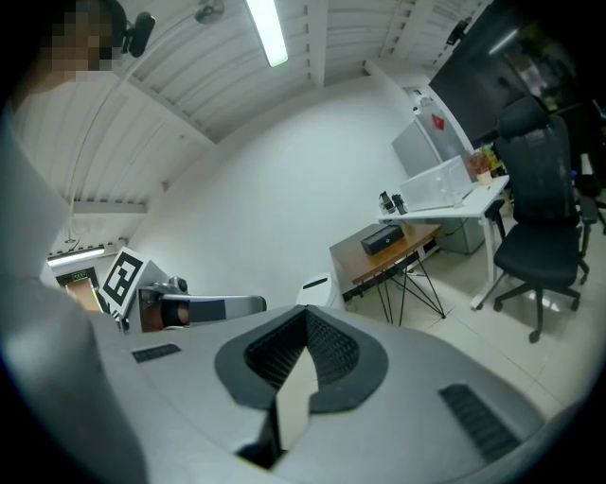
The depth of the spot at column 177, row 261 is 1820 millimetres.
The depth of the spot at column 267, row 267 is 1719 millimetres.
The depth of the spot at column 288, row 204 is 1625 millimetres.
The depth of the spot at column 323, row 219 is 1618 millimetres.
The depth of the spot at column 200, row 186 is 1678 millimetres.
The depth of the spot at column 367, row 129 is 1460 millimetres.
